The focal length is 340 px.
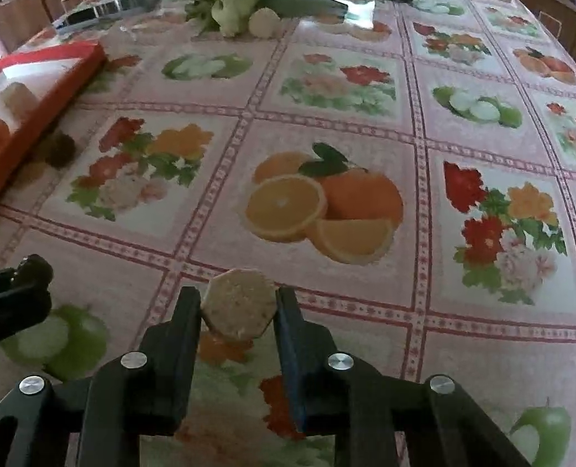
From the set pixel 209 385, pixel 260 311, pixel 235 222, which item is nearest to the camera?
pixel 260 311

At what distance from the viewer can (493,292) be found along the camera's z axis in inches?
6.06

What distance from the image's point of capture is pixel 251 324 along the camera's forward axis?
106 mm

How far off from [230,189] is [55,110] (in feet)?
0.61

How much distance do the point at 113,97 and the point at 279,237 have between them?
20.3 cm

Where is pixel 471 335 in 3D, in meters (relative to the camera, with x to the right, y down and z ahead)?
(0.091, 0.050, 0.143)

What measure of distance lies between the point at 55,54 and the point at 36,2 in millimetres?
1245

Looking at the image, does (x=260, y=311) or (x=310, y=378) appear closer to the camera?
(x=310, y=378)

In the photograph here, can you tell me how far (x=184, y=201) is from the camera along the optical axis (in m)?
0.19

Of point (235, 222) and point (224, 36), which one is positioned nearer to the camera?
point (235, 222)

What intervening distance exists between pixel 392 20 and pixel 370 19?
0.096 ft

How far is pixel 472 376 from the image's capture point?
0.13 m

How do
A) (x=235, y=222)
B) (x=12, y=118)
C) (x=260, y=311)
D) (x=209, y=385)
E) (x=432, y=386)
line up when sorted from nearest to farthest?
(x=432, y=386) < (x=260, y=311) < (x=209, y=385) < (x=235, y=222) < (x=12, y=118)

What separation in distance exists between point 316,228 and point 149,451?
0.14 meters

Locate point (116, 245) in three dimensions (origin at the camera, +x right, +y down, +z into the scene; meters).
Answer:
(-0.093, 0.008, 0.170)

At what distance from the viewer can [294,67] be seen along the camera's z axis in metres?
0.26

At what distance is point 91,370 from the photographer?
132 millimetres

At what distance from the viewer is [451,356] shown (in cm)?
13.9

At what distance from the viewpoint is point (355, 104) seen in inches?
9.21

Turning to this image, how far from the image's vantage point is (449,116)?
0.752 feet

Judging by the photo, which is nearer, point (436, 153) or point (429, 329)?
point (429, 329)

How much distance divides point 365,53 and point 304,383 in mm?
293

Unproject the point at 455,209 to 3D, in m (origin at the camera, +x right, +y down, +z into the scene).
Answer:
(0.099, -0.012, 0.183)
